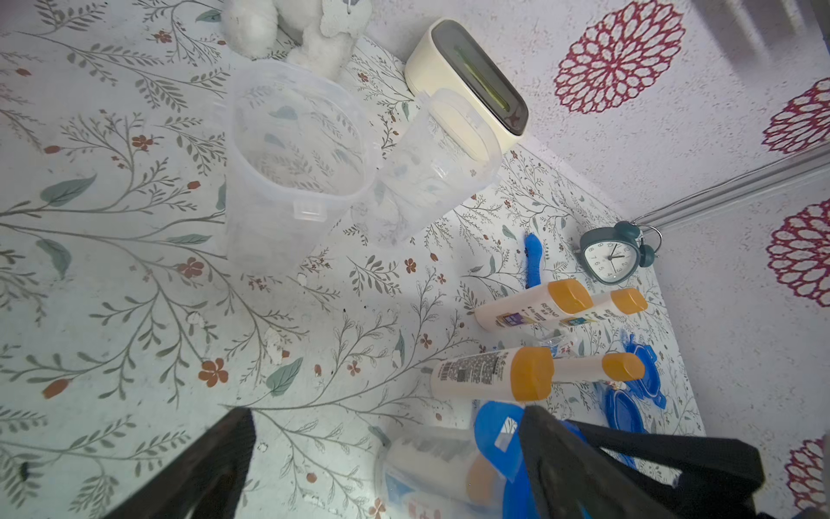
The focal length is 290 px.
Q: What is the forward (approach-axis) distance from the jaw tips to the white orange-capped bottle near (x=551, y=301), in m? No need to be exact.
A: 0.18
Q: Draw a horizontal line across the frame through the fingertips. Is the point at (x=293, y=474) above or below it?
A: below
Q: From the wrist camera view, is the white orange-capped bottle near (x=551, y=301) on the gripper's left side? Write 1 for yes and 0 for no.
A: 0
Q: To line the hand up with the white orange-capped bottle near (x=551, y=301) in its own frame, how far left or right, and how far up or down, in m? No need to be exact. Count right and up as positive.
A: (0.16, -0.08)
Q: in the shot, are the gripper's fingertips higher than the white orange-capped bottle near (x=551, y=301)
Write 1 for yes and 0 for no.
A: 0
